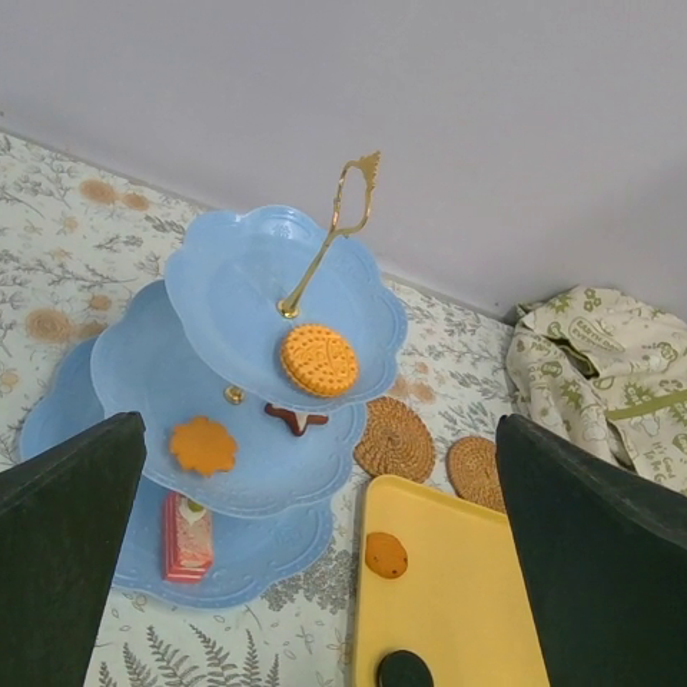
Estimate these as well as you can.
Would a small leftward step of the gripper, as seen by the wrist camera, shrink its side-to-side gap to the blue tier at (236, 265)?
yes
To extend this photo's scene beyond the gripper, continuing away from the blue tier, should I add canvas on the left or right edge?
right
